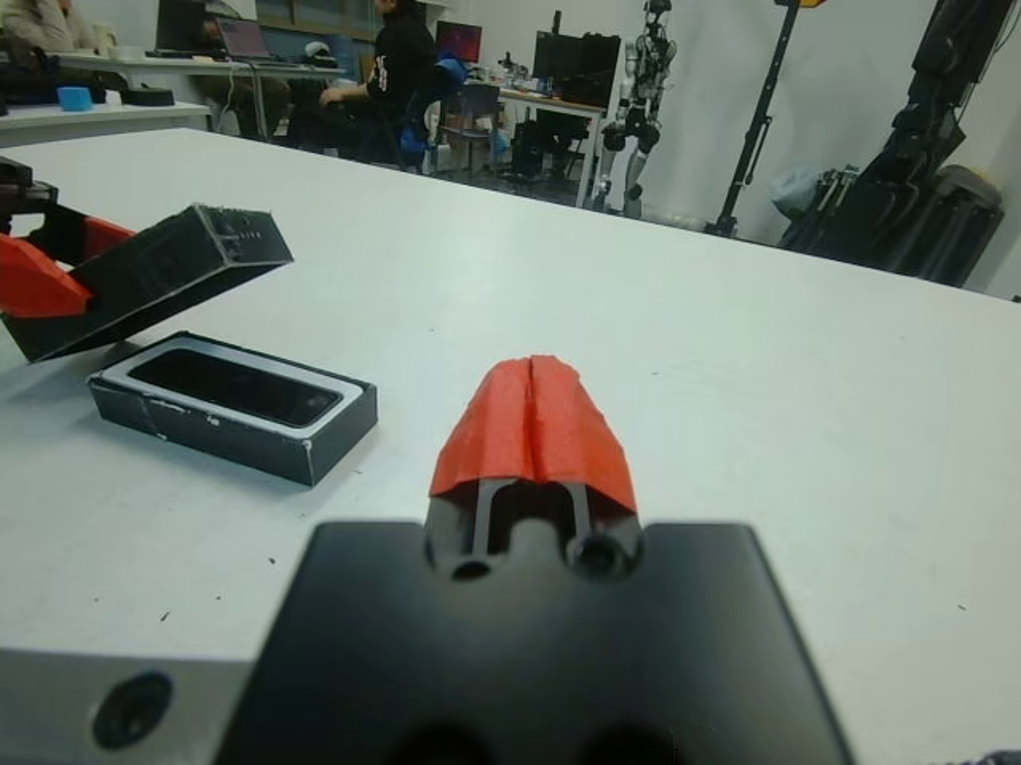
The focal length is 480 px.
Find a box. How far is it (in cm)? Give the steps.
Location: (275, 415)
Edge pixels: (107, 368), (358, 440)
Size in pixels = sqrt((358 - 107)^2 + (440 - 368)^2) = 261 px
True size ≈ 10.8 cm
Depth = focal length * true size / size in pixels = 480 * 10.8 / 261 = 19.9 cm
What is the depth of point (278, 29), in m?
2.880
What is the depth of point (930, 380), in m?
0.346
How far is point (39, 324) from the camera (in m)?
0.206
